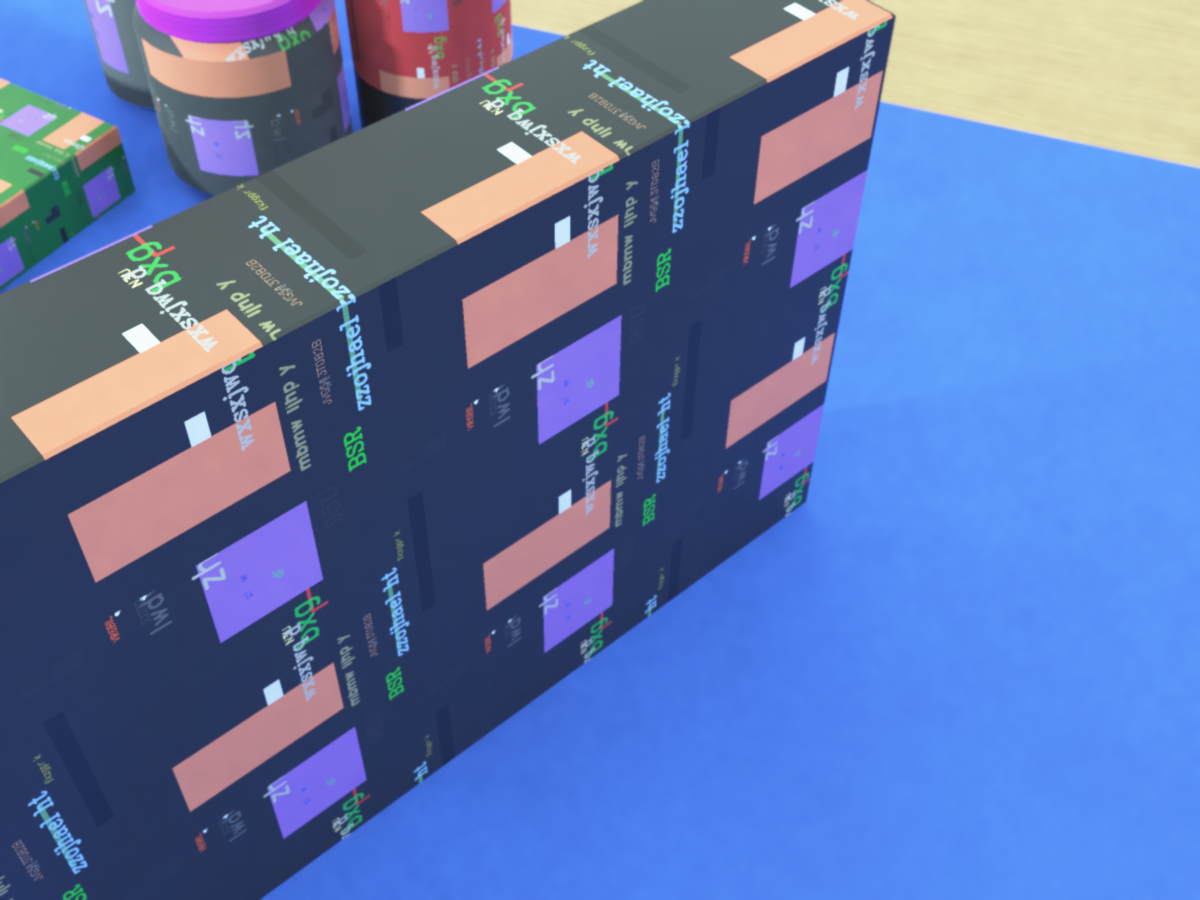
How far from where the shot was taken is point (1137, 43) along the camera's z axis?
2.080 metres

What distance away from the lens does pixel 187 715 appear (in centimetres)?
35.0

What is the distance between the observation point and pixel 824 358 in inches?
18.82

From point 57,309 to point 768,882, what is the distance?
0.269 m

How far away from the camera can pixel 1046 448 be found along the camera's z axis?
0.559 m

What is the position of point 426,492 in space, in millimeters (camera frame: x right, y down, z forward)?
(-45, 11, 365)

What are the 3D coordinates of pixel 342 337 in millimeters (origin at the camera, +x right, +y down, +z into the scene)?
(-56, -25, 310)

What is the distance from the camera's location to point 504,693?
1.507ft

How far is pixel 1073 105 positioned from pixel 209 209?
185.7 cm

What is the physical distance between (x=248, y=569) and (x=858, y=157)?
0.213m

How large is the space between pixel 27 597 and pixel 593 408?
163 millimetres

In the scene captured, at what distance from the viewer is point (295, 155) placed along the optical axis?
64.2 centimetres

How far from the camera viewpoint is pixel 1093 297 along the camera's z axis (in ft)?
2.038

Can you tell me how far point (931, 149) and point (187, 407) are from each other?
0.494 metres

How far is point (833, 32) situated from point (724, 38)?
30mm

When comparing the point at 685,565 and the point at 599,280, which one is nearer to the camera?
the point at 599,280

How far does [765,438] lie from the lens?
1.583ft

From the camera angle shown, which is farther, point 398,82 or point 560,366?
point 398,82

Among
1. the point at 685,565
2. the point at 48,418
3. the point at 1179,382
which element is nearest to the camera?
the point at 48,418

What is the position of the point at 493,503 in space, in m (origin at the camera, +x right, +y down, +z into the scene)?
(-0.029, 0.015, 0.390)

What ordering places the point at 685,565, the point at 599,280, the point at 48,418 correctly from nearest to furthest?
the point at 48,418 < the point at 599,280 < the point at 685,565

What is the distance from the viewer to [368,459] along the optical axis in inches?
13.42

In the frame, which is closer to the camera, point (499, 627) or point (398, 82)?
point (499, 627)
